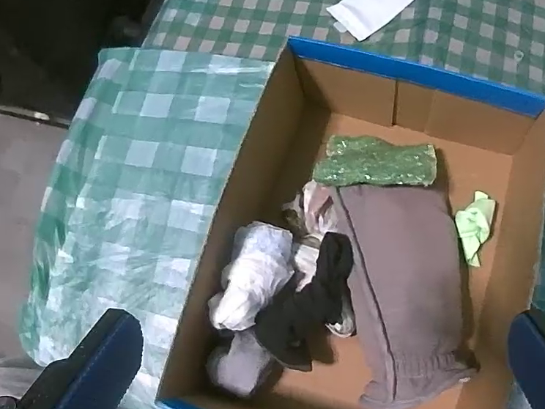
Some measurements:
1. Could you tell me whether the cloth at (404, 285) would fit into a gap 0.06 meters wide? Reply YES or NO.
NO
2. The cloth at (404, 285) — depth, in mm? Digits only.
336
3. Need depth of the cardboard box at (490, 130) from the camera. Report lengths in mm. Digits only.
387
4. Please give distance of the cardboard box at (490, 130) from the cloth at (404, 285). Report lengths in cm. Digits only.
16.3
